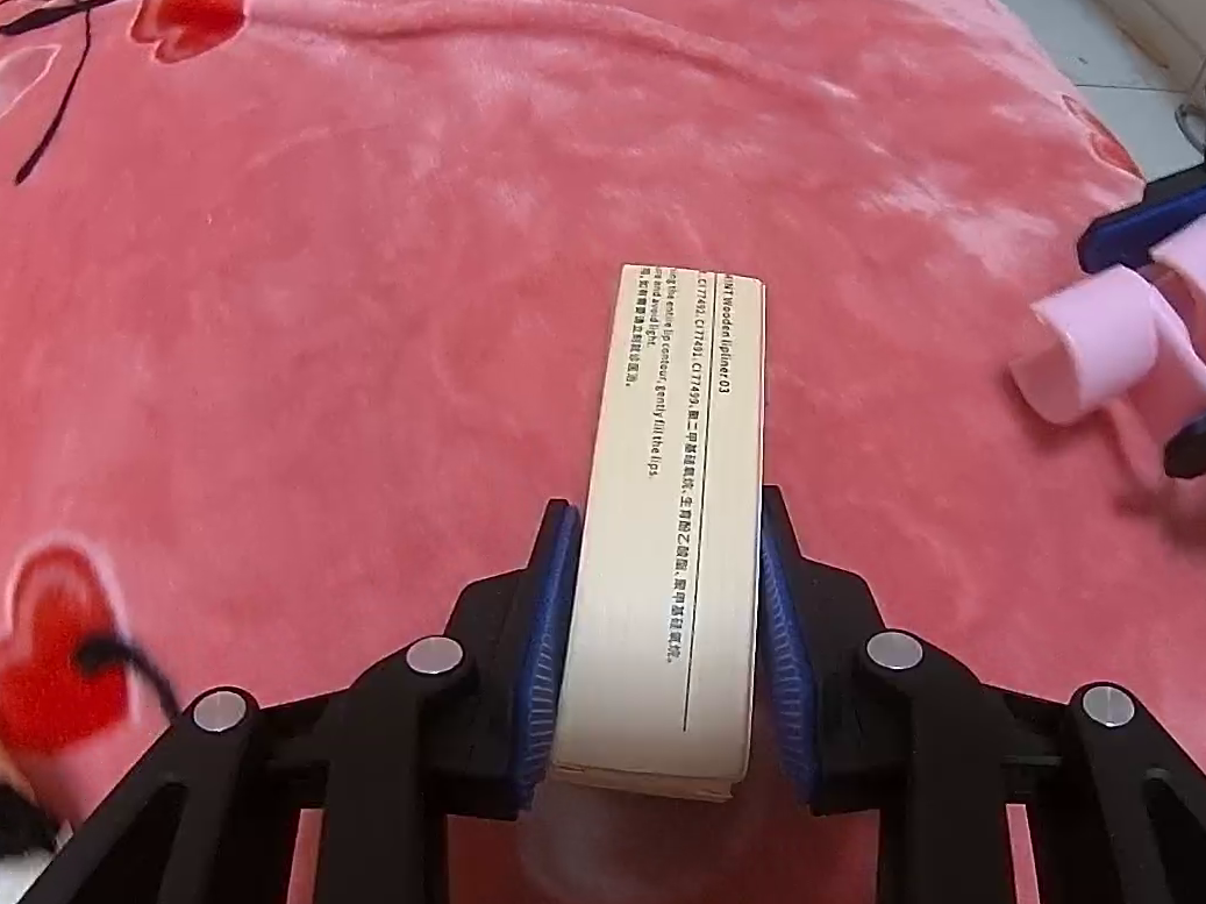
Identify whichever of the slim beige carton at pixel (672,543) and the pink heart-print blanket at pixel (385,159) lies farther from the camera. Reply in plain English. Comparing the pink heart-print blanket at pixel (385,159) and the slim beige carton at pixel (672,543), the more distant object is the pink heart-print blanket.
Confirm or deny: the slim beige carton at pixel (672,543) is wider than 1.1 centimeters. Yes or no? Yes
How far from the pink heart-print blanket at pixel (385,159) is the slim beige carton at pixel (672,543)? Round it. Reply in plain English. The direct distance between the slim beige carton at pixel (672,543) and the pink heart-print blanket at pixel (385,159) works out to 12 centimeters.
